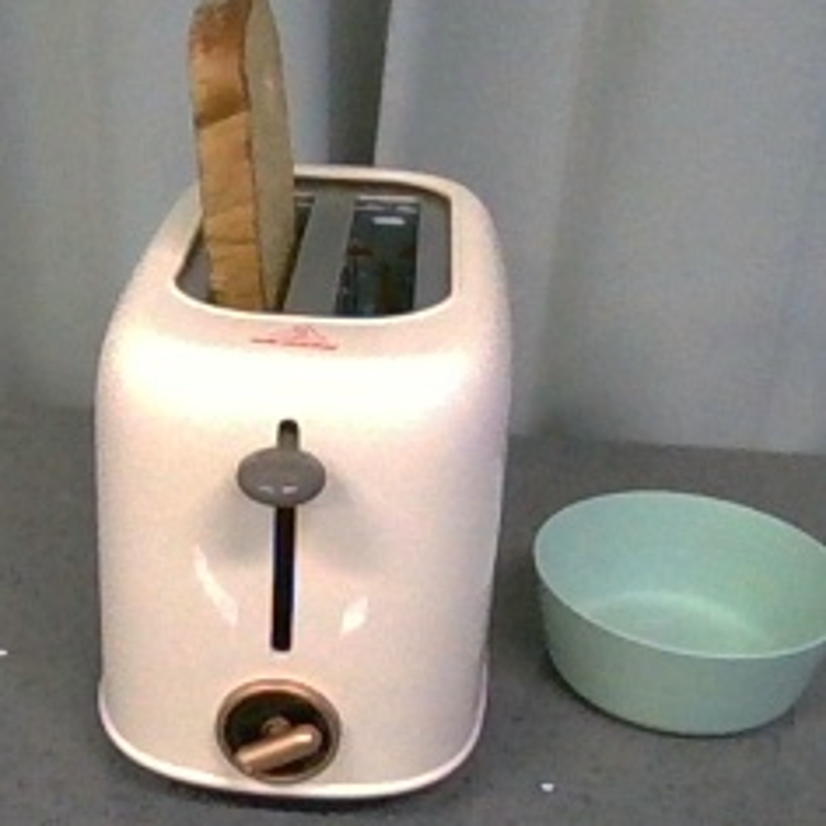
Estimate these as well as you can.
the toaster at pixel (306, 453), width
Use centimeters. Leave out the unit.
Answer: 12.1
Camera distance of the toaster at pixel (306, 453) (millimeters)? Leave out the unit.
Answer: 385
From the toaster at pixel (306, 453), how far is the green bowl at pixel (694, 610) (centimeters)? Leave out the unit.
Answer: 26.7
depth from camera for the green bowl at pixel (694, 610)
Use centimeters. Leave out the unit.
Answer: 58.7
